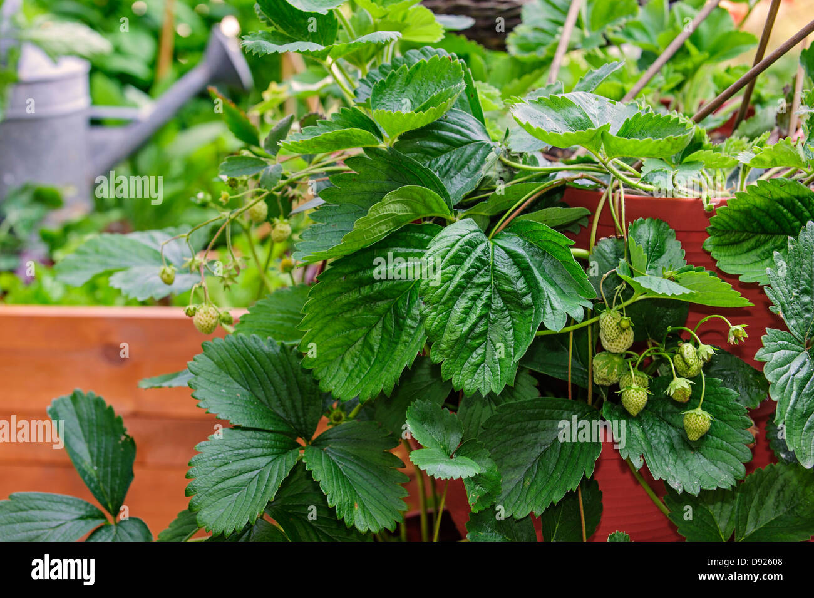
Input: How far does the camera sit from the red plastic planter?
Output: 49.1 cm
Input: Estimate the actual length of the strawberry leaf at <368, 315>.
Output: 9.1 cm
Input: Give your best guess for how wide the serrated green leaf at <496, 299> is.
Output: 6.4 cm
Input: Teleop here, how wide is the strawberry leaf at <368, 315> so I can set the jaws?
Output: 6.1 cm
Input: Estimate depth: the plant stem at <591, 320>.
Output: 46.6 cm
